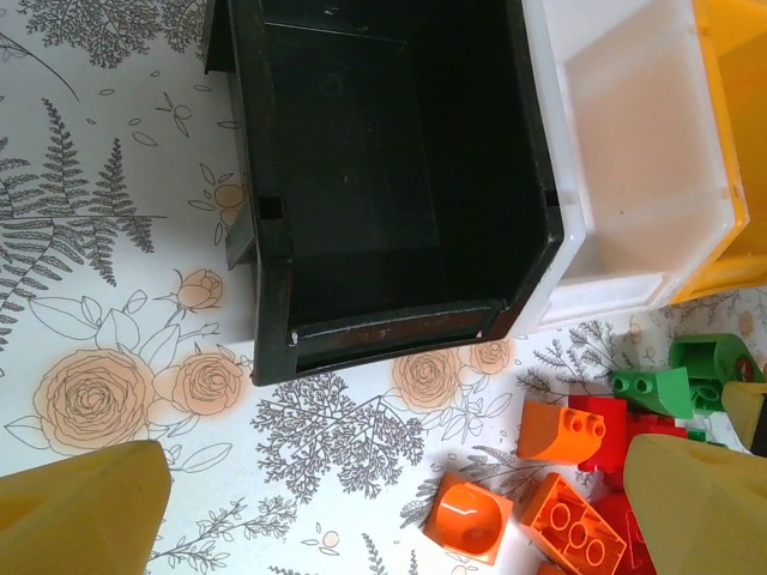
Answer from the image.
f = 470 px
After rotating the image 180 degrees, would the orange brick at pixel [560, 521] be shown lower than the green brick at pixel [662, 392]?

No.

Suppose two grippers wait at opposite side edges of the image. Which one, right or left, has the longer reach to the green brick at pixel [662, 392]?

Left.

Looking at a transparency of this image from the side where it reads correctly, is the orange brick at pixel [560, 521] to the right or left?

Right.

